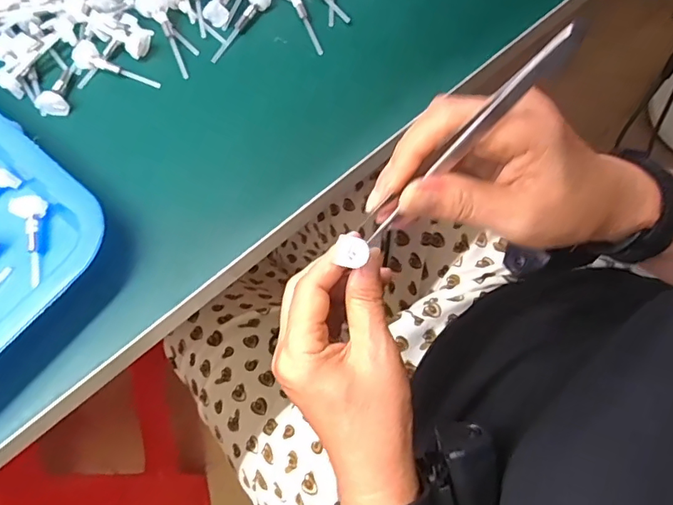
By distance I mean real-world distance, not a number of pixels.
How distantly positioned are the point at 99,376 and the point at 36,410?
35mm

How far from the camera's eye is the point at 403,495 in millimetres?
249

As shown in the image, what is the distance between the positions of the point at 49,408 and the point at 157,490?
0.62 metres

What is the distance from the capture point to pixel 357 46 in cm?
35.8

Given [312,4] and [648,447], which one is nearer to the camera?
[648,447]

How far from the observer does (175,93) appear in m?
0.36

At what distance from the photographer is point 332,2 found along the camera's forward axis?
1.207ft

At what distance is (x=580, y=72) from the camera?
1.36 m

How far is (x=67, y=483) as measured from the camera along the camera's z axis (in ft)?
2.08

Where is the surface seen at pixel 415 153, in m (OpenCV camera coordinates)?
(0.036, -0.045, 0.223)

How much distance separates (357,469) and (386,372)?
51 millimetres

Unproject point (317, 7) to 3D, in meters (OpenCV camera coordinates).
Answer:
(-0.014, -0.185, 0.371)

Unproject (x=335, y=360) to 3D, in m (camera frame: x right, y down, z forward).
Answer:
(0.000, 0.056, 0.253)

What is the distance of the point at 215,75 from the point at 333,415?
258mm

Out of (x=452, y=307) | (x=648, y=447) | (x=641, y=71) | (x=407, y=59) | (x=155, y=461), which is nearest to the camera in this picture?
(x=648, y=447)

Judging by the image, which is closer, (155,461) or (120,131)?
(120,131)

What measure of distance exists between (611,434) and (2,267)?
1.228ft

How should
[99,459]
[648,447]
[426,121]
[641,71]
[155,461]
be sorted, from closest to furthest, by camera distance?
1. [426,121]
2. [648,447]
3. [99,459]
4. [155,461]
5. [641,71]

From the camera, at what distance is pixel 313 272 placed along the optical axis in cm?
26.8

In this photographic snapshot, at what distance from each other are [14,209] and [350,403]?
9.58 inches

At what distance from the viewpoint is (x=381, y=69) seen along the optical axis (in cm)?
34.7

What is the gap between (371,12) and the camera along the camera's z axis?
366 mm
